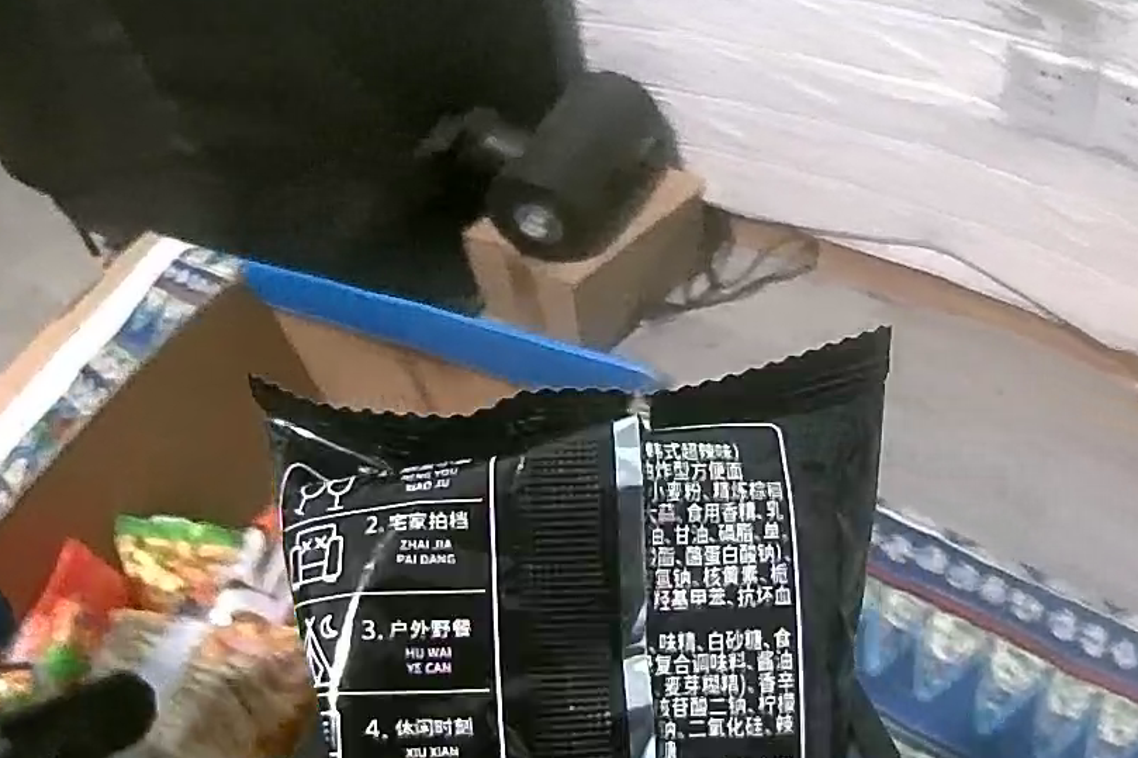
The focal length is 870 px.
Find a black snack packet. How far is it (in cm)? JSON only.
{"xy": [580, 619], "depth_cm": 9.4}
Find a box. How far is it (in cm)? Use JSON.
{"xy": [580, 301], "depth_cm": 89.2}
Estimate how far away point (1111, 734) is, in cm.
26.6
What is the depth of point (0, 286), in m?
1.429
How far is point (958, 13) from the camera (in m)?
0.650
